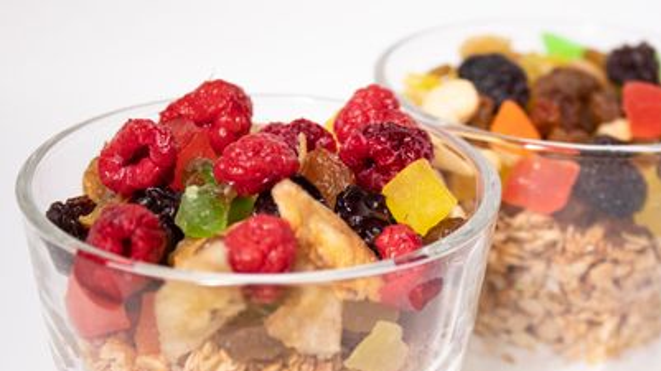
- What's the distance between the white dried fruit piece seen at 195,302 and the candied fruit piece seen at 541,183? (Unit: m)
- about 0.109m
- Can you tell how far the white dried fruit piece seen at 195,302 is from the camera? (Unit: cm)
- about 32.8cm
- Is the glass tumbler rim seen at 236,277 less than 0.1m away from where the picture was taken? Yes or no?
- no
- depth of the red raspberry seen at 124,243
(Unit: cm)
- about 33.5cm
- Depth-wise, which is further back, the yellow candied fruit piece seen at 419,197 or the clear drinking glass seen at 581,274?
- the clear drinking glass
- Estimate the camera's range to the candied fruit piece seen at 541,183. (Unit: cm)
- about 41.4cm
